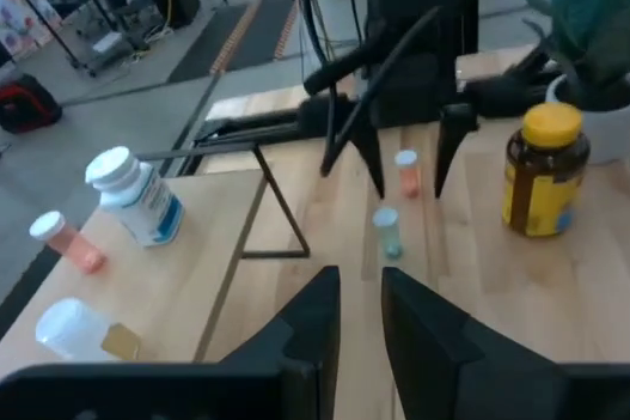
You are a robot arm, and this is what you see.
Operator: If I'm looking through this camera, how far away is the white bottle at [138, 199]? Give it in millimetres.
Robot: Approximately 323 mm.
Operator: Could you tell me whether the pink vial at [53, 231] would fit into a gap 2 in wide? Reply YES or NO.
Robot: YES
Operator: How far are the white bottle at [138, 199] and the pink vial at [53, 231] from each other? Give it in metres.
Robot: It comes to 0.072 m.
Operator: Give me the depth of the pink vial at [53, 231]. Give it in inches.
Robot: 12.4 in.
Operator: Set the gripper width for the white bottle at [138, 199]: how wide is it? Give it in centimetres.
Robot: I'd put it at 4.9 cm.
